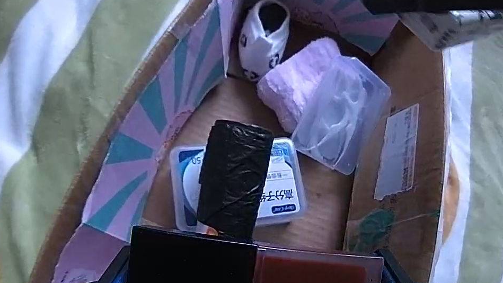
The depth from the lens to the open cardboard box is 20.3 centimeters.
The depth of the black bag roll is 20.0 centimeters.
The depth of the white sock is 26.0 centimeters.
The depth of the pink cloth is 26.2 centimeters.
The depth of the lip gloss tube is 9.3 centimeters.
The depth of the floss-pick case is 23.2 centimeters.
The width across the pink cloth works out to 3.7 centimeters.
